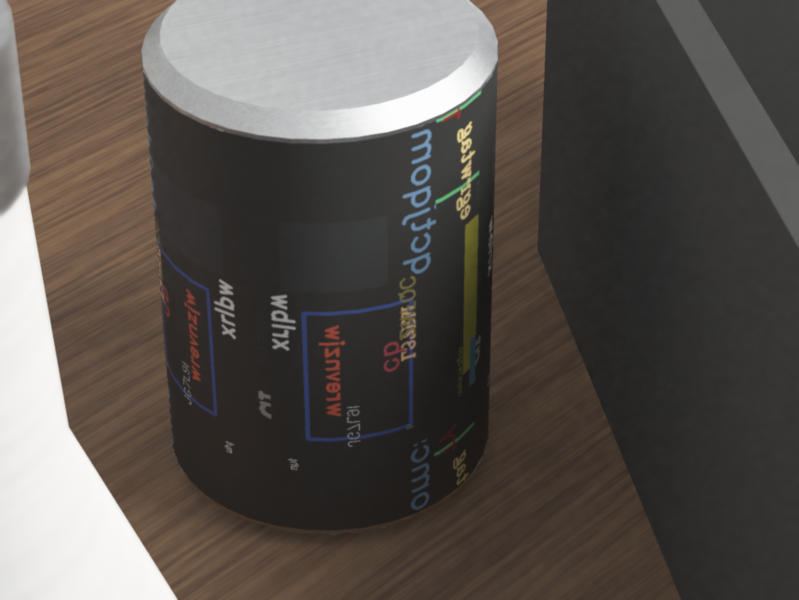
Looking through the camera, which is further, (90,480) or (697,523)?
(697,523)

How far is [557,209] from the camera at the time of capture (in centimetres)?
56.8

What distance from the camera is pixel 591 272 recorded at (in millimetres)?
538

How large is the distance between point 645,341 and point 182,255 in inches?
4.05

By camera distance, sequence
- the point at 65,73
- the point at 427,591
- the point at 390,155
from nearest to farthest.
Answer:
1. the point at 390,155
2. the point at 427,591
3. the point at 65,73

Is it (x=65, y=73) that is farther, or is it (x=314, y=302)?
(x=65, y=73)

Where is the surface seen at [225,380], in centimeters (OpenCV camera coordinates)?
(-3.7, 1.7, 48.4)

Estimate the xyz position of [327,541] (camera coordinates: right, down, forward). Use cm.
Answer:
(-1.6, 5.4, 50.5)

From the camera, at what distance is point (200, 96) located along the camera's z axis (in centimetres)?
44.9

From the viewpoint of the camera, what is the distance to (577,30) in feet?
1.726

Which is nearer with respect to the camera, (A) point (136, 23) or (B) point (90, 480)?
(B) point (90, 480)

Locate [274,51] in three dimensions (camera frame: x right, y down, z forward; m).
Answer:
(-0.025, -0.051, 0.461)

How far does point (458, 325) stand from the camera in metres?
0.485

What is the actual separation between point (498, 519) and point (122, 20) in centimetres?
25.6

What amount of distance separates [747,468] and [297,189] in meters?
0.103

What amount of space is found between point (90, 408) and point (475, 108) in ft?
0.458

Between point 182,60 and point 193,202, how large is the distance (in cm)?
2.9

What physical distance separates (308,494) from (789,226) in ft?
0.480

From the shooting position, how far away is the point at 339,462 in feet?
1.605

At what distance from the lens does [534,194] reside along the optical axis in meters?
0.619

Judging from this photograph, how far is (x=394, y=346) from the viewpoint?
0.475m

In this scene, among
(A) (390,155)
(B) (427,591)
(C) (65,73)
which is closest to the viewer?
(A) (390,155)

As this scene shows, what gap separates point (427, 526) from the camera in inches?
20.04
